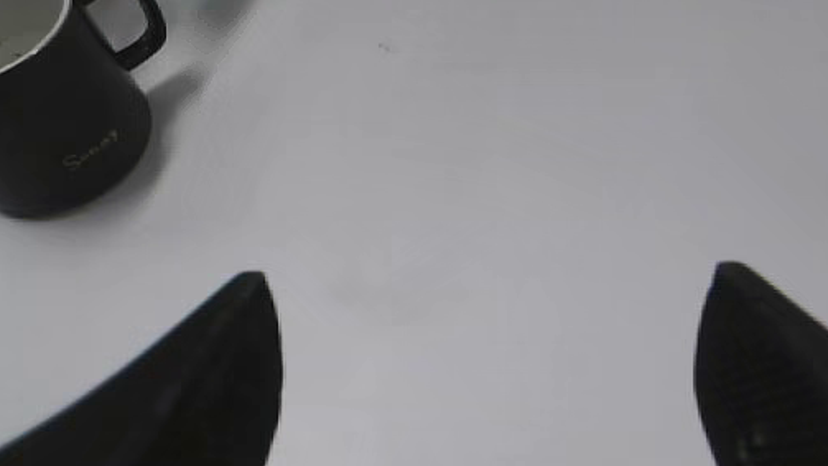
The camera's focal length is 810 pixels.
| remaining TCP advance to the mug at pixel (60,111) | 9.2 inches |
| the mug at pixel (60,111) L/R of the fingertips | Left |
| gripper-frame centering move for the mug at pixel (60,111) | Left by 7.2 inches; down by 2.0 inches |
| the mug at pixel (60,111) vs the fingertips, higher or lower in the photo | Higher |
